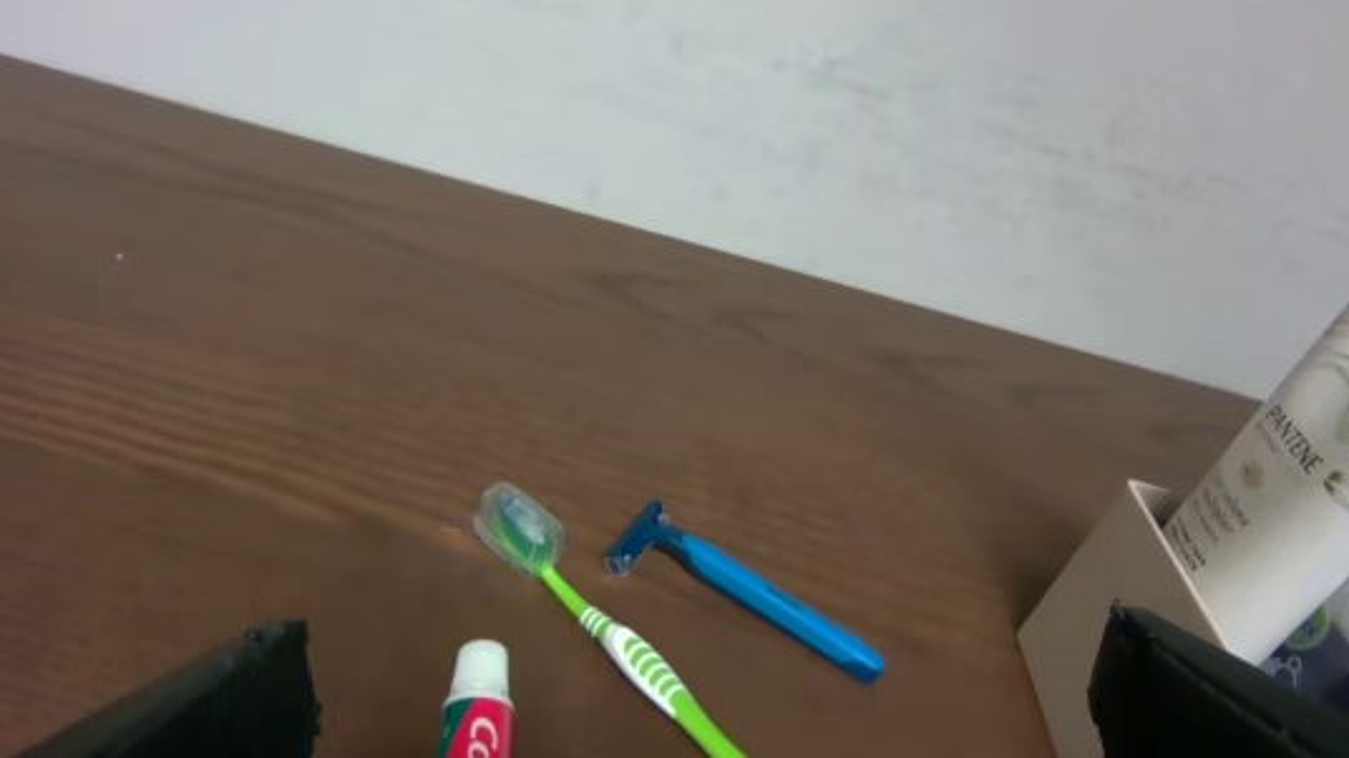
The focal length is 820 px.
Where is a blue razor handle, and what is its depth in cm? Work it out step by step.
Position in the image: (791, 615)
Endpoints: (662, 534), (879, 671)
Size in the image = √((879 − 662)² + (671 − 534)²) = 257 px
Real size ≈ 9.9 cm
Distance from the camera = focal length × real size / size in the image = 820 × 9.9 / 257 = 31.6 cm
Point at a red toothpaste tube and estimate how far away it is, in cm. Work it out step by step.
Position in the image: (476, 708)
Endpoints: (444, 728), (512, 730)
Size in the image = √((512 − 444)² + (730 − 728)²) = 68 px
Real size ≈ 1.9 cm
Distance from the camera = focal length × real size / size in the image = 820 × 1.9 / 68 = 22.9 cm
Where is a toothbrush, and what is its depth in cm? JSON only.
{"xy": [517, 527], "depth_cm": 31.5}
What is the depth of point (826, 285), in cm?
62.4
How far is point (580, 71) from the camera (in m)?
0.56
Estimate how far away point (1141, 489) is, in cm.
31.4
